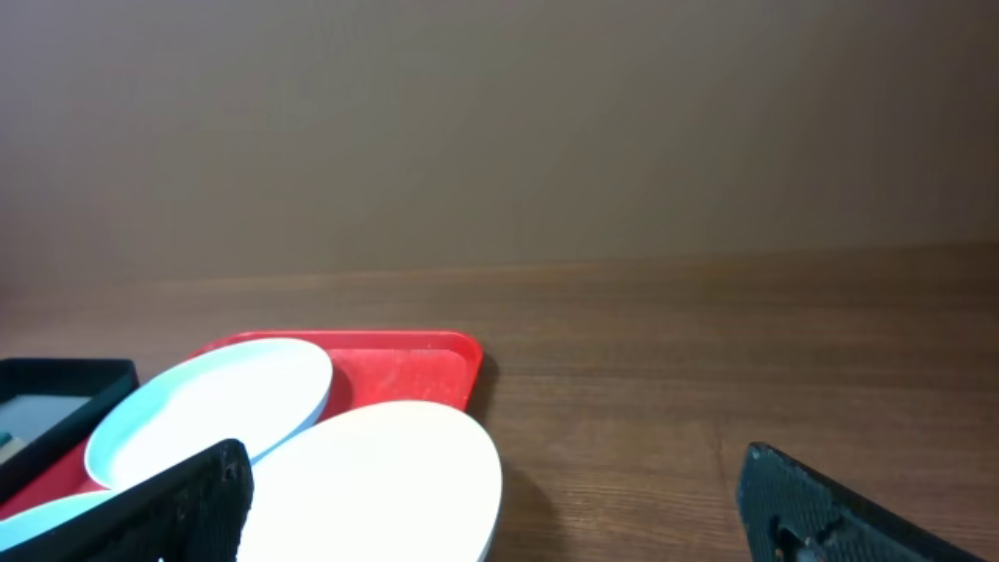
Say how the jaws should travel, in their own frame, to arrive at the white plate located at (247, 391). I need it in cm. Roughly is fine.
22 centimeters to the left, 20 centimeters down, 29 centimeters forward
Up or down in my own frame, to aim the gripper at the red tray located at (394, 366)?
Down
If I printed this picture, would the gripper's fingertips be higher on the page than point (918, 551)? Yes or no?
Yes
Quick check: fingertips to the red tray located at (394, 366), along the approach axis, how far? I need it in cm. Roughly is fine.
31 centimeters
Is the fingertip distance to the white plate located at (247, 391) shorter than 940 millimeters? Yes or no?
Yes
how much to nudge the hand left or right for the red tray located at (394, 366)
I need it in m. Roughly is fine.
0.09 meters to the left
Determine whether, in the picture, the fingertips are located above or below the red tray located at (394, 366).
Below
